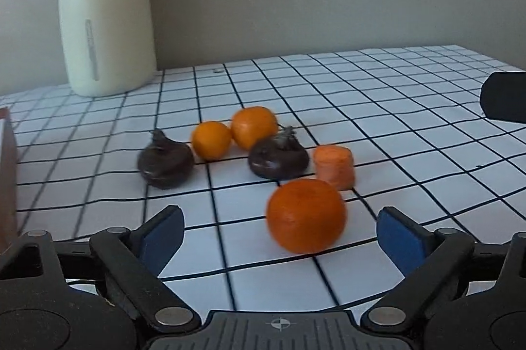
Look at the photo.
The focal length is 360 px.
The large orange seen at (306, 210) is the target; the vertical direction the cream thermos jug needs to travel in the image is down.
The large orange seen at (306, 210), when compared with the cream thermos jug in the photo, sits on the right.
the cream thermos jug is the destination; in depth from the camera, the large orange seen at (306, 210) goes farther
